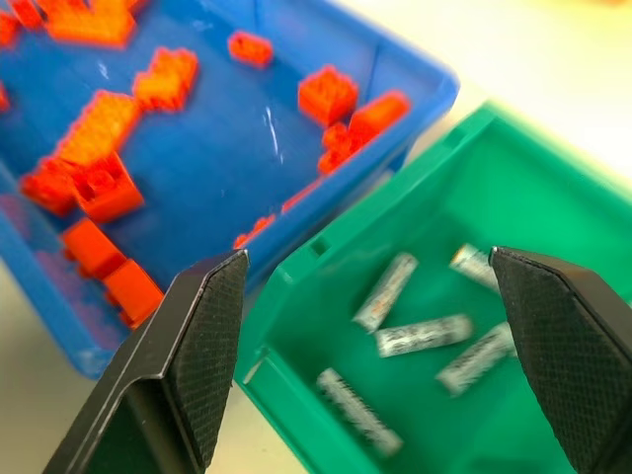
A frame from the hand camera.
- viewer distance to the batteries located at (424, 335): 20.3 centimeters
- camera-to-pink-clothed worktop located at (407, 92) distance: not found
